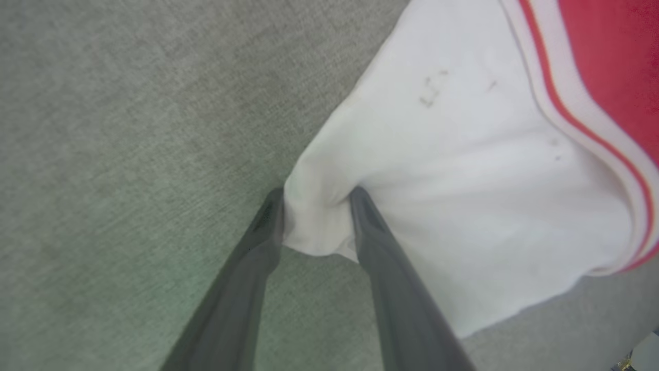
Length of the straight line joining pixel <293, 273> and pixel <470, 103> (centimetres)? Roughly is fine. 9 cm.
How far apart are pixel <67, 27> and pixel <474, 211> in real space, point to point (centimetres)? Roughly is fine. 16 cm.
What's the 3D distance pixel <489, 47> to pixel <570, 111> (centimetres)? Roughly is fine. 5 cm.
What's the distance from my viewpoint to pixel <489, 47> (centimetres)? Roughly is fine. 9 cm.
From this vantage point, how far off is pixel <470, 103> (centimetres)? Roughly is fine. 10 cm.
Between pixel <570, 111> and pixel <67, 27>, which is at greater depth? Pixel <570, 111>.
